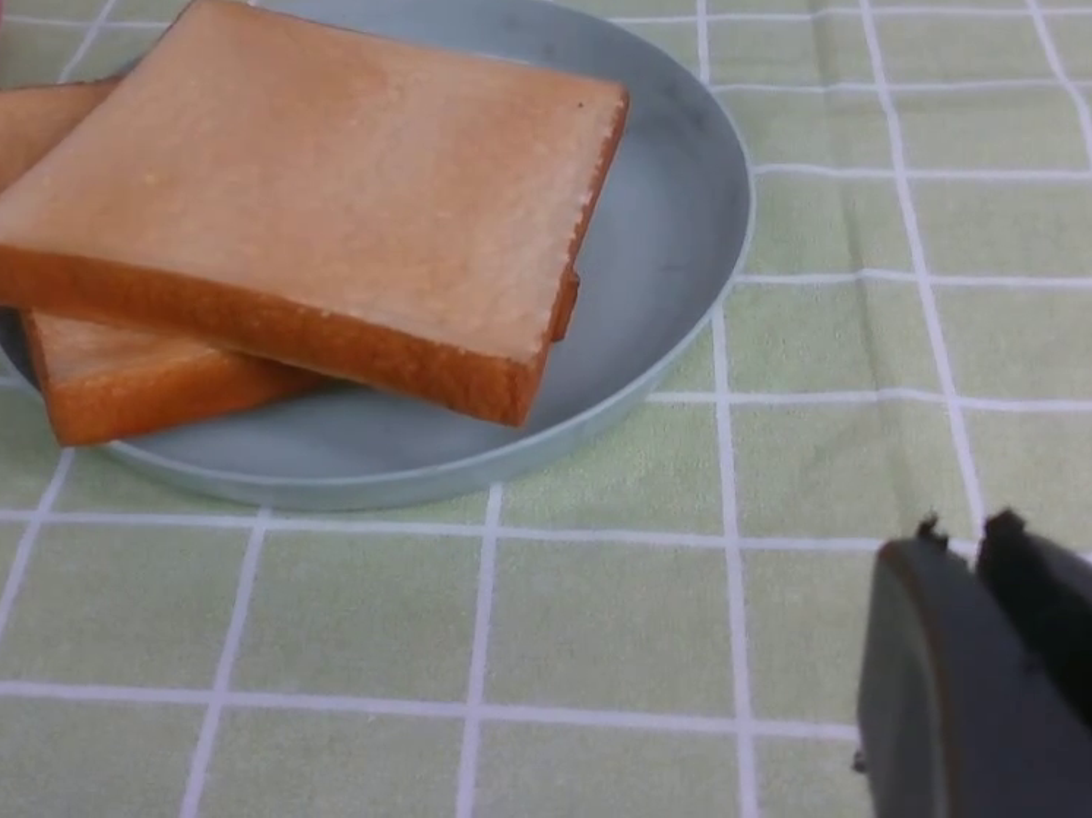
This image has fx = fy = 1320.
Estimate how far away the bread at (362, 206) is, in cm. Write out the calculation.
True size ≈ 11.5 cm
Endpoints: (67, 137), (575, 257)
Size in pixels = √((575 - 67)² + (257 - 137)²) = 522 px
Depth = focal length × true size / size in pixels = 1320 × 11.5 / 522 = 29.1 cm
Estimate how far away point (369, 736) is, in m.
0.24
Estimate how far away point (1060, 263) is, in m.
0.32
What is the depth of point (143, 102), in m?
0.31
